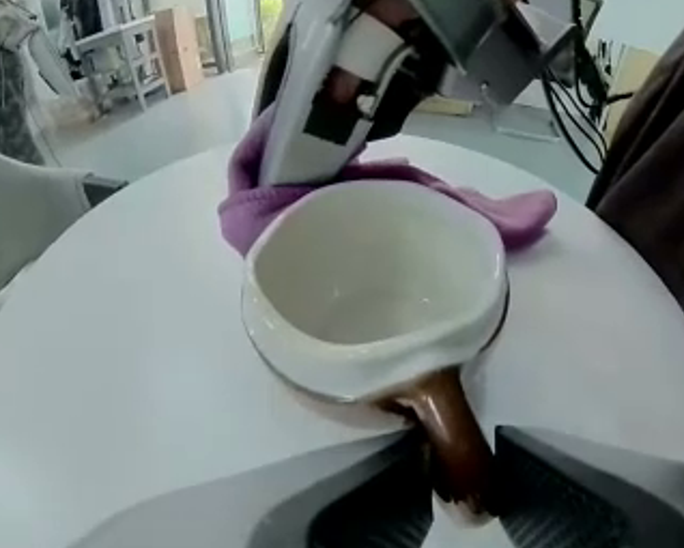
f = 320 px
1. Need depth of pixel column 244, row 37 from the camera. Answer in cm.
332.2 cm
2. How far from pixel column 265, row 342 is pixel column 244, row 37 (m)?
4.309 m
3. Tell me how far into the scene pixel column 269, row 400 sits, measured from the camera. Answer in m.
0.158 m
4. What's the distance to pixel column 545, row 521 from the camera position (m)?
0.059 m
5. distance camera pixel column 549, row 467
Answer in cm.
5.7 cm
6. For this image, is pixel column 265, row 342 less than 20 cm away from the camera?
Yes
